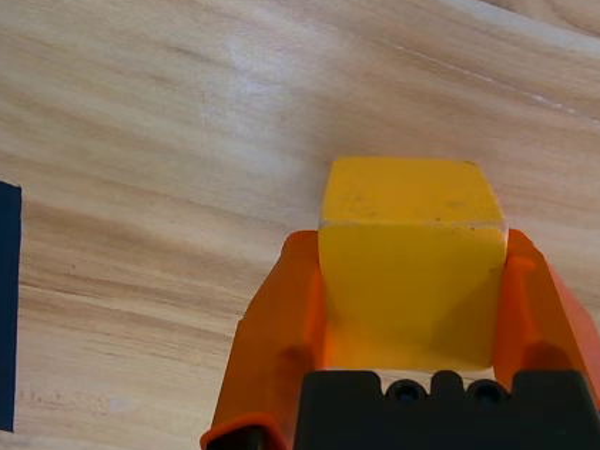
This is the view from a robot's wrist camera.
**Teleop here, how wide is the yellow cube so I can set the jaws?
a) 4.0cm
b) 2.0cm
c) 8.0cm**
a)

